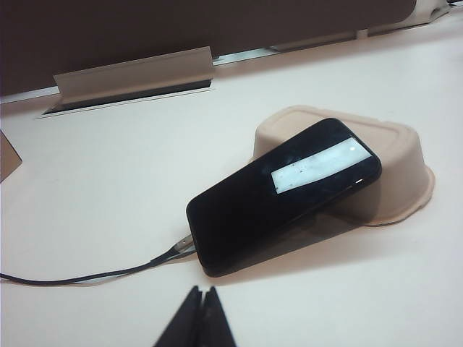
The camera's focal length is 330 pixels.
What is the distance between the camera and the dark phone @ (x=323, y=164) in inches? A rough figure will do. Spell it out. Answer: Ten inches.
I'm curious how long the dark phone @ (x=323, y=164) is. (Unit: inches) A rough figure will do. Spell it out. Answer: Six inches.
